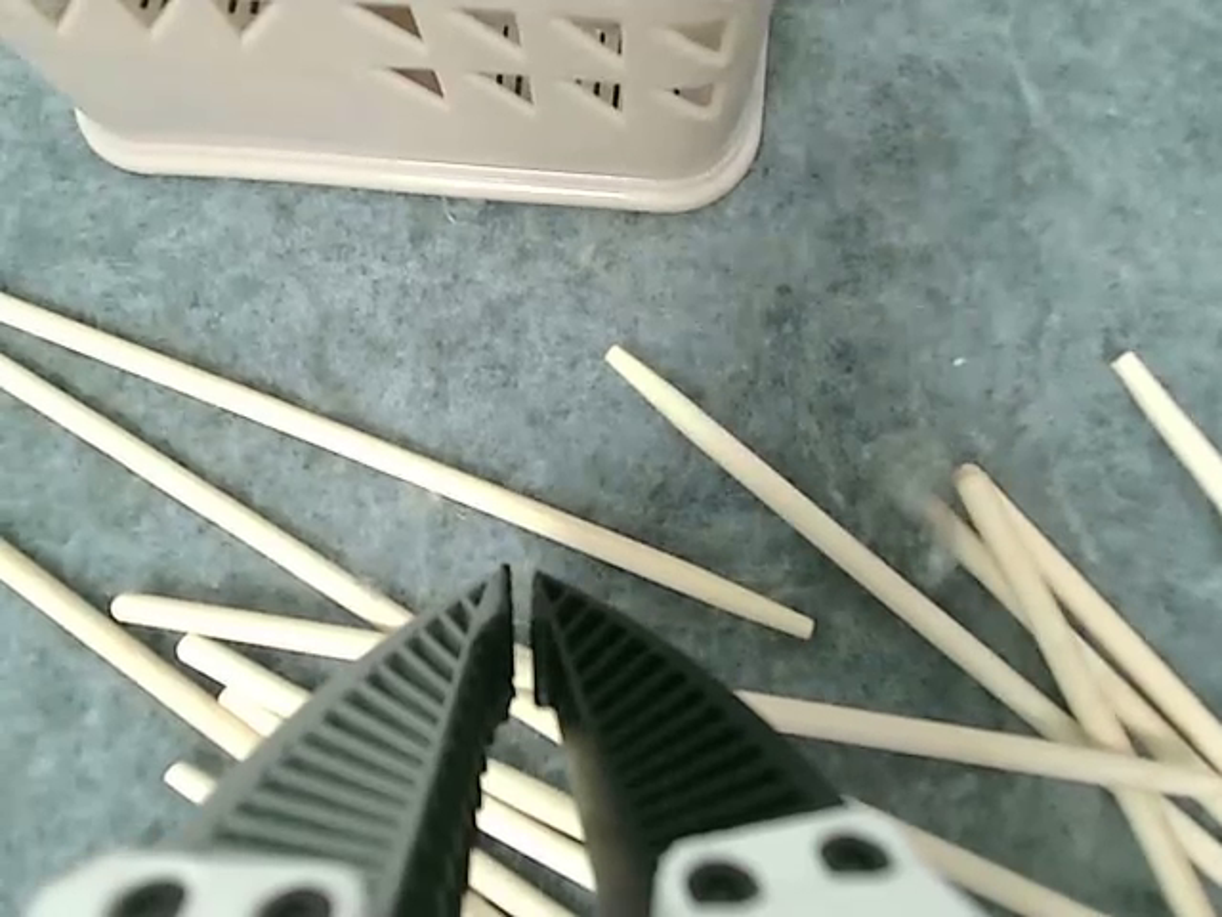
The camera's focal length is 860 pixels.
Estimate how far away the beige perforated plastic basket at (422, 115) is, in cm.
16.8
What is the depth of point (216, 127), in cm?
17.1
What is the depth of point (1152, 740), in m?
0.15
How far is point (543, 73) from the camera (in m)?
0.14
